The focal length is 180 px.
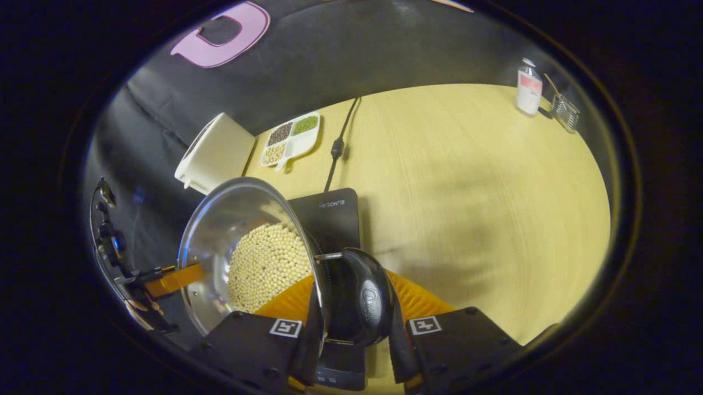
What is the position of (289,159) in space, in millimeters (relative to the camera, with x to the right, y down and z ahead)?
(-135, -93, 367)

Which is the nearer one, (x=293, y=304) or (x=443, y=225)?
(x=293, y=304)

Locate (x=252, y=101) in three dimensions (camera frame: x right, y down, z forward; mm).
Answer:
(-247, -276, 338)

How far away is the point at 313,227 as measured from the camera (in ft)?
0.676

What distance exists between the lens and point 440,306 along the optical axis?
3.05 inches

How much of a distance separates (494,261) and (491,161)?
171 mm

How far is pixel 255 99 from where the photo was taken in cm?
33.7

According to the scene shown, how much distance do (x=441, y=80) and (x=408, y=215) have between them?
1.335ft

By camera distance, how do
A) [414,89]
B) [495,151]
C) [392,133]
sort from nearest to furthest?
[495,151], [392,133], [414,89]

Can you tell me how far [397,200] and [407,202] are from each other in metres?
0.016

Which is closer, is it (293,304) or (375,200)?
(293,304)

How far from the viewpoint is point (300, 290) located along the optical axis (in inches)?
4.18

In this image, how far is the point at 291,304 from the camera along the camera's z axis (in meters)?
0.087

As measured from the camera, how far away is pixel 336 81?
1.114 feet

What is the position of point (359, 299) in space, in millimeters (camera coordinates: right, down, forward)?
(5, 74, 98)

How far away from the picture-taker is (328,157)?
0.332 m

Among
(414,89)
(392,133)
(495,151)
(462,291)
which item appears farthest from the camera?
(414,89)

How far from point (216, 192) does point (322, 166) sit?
0.195 meters

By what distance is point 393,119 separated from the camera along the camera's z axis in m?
0.324

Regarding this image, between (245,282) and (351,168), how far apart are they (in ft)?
0.859

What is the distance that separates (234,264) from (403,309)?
24.6 cm

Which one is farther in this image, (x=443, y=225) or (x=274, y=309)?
(x=443, y=225)

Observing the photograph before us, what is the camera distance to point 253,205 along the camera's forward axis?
0.633 ft
